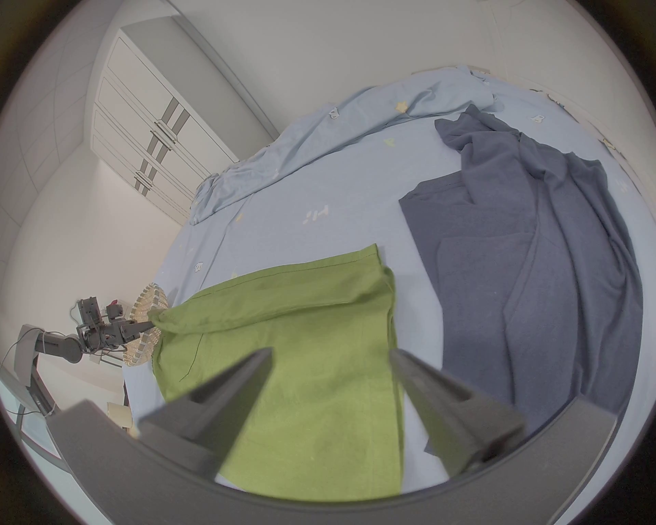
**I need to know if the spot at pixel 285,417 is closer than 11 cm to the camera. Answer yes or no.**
no

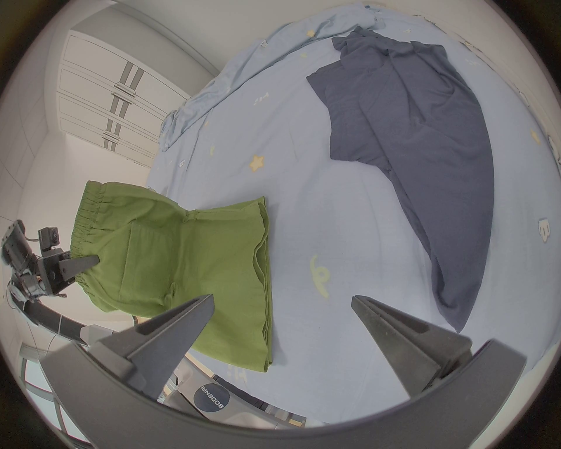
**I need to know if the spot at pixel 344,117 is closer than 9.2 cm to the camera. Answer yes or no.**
no

